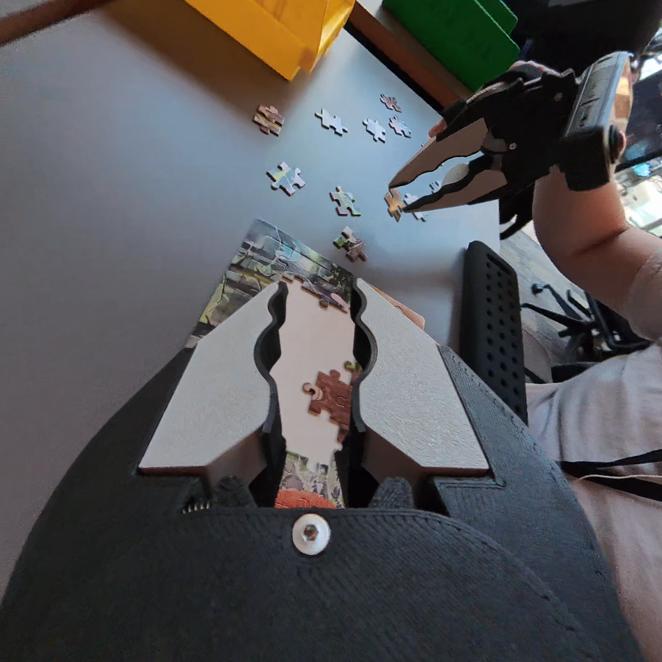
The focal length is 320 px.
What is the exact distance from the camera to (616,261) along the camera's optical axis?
0.430 meters

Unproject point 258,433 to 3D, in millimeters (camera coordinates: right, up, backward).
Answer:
(-16, -22, -71)

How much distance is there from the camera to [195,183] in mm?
274

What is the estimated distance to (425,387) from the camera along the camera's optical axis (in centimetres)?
8.3

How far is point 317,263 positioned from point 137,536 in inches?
11.08

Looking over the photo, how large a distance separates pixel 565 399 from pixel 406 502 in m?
0.453

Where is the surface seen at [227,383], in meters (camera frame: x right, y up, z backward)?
(-0.027, -0.013, -0.083)

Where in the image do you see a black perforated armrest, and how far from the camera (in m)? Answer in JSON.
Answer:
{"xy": [492, 323], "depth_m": 0.402}

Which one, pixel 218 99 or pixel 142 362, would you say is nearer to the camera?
pixel 142 362

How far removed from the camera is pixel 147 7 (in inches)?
12.36

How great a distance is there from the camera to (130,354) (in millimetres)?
207

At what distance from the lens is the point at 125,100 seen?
265mm

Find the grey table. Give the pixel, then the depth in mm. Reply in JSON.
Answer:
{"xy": [84, 179], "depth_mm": 227}

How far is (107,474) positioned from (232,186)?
11.43 inches

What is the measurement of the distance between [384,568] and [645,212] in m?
5.550

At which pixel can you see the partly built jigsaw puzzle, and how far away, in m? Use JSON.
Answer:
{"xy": [261, 257], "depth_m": 0.284}

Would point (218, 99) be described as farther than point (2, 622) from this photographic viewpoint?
Yes

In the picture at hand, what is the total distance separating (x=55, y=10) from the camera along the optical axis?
0.861ft

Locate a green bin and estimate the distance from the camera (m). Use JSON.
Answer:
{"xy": [455, 14], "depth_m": 0.576}

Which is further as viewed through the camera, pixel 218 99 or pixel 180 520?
pixel 218 99

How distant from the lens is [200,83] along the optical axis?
317 mm
